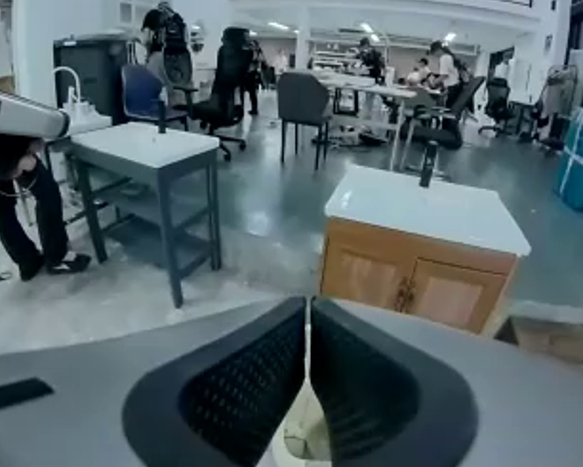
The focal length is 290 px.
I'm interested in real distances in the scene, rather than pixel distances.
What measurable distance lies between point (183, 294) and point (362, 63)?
15.512 feet

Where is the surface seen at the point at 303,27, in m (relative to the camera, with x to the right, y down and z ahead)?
(0.208, -4.073, 4.819)

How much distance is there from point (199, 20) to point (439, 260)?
5.176 meters

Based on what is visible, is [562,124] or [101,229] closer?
[101,229]

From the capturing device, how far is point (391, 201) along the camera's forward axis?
0.912 metres

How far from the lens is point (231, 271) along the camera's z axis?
1.750m

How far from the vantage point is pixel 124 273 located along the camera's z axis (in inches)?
64.36

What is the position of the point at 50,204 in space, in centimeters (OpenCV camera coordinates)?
(-129.8, -9.0, 132.7)

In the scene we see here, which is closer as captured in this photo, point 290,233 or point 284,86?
point 290,233

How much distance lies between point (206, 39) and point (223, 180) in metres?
3.769

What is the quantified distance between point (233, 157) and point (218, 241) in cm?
123.9

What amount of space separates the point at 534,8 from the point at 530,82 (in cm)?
158.8

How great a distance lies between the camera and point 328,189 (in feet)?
7.016

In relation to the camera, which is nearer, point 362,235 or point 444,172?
point 362,235

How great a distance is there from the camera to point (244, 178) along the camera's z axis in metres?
2.241

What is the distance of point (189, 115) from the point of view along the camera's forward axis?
2313 millimetres

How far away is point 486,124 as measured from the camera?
185.42 inches

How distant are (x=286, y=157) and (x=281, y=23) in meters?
4.538

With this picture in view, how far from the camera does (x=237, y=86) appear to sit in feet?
7.382

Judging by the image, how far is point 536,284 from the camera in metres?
1.240

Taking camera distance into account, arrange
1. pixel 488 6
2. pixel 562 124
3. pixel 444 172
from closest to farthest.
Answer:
pixel 444 172 → pixel 562 124 → pixel 488 6

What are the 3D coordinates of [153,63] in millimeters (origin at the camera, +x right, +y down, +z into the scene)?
(-1291, -1473, 2195)

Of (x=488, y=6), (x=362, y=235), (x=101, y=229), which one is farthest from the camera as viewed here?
(x=488, y=6)
